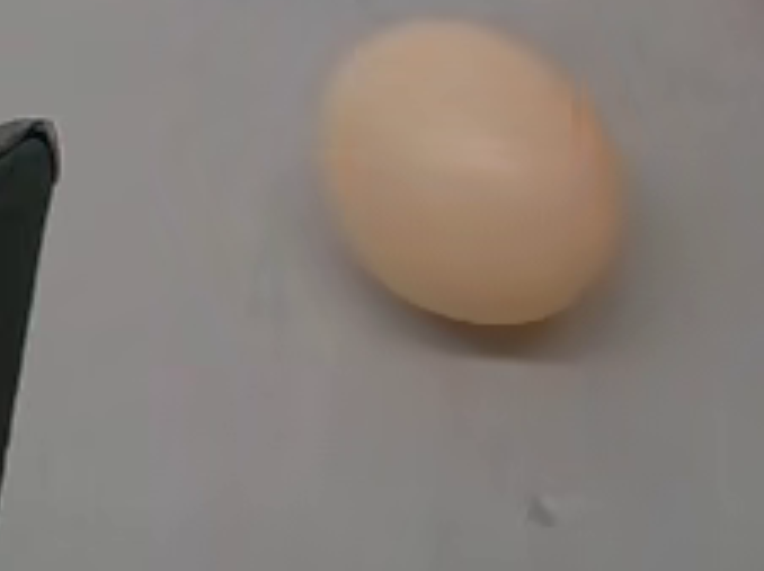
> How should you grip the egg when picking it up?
Gently, with light, even pressure
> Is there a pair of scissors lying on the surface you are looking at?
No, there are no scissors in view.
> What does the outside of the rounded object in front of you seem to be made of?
It seems to be made of eggshell.
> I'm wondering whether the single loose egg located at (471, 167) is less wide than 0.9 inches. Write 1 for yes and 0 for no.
0
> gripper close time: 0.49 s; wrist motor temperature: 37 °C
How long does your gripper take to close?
My gripper takes 0.49 s to close.
